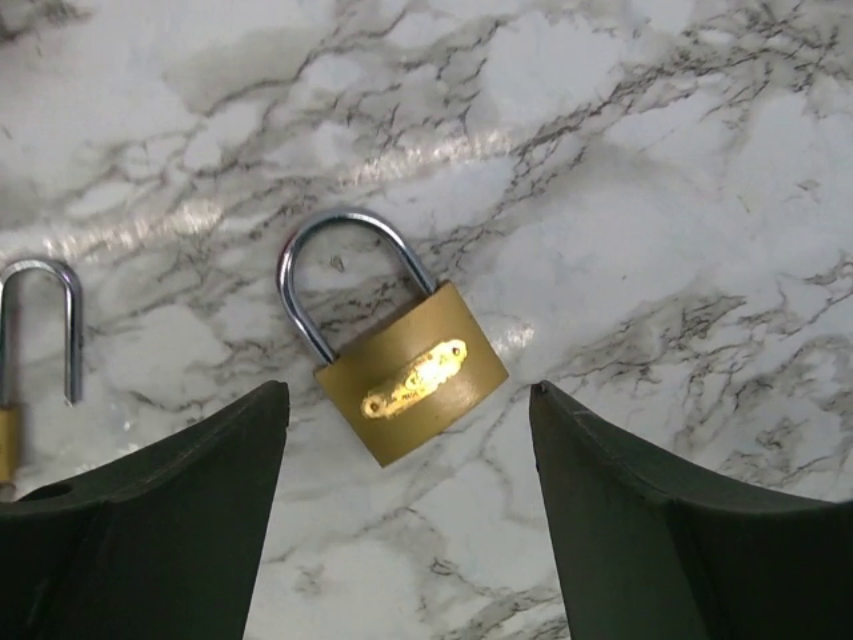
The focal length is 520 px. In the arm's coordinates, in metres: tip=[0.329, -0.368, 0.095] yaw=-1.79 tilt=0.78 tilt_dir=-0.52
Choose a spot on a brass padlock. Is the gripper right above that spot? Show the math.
Brass padlock: at (409, 379)
Where the gripper would land: (372, 355)
Gap right in the image ≈ 0.014 m
Gap up in the image ≈ -0.010 m
Image right, in the arm's axes = (cos(yaw), sin(yaw)) = (cos(-1.79), sin(-1.79)) = (-0.217, -0.976)
Image up, in the arm's axes = (-sin(yaw), cos(yaw)) = (0.976, -0.217)
Move = gap right × image right + gap up × image up = 0.014 × (-0.217, -0.976) + (-0.010) × (0.976, -0.217) = (-0.013, -0.011) m
New position = tip + move = (0.329, -0.368) + (-0.013, -0.011) = (0.316, -0.379) m
Length of the move = √((-0.013)² + (-0.011)²) = 0.017 m
Lined up (within 0.02 m)? 0.017 < 0.02, so yes
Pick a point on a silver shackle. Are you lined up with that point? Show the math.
Silver shackle: at (360, 216)
Where the gripper would land: (372, 355)
Gap right in the image ≈ -0.002 m
Gap up in the image ≈ 0.054 m
Image right, in the arm's axes = (cos(yaw), sin(yaw)) = (cos(-1.79), sin(-1.79)) = (-0.217, -0.976)
Image up, in the arm's axes = (-sin(yaw), cos(yaw)) = (0.976, -0.217)
Move = gap right × image right + gap up × image up = -0.002 × (-0.217, -0.976) + 0.054 × (0.976, -0.217) = (0.053, -0.010) m
New position = tip + move = (0.329, -0.368) + (0.053, -0.010) = (0.382, -0.378) m
Length of the move = √(0.053² + (-0.010)²) = 0.054 m
Lined up (within 0.02 m)? 0.054 ≥ 0.02, so no
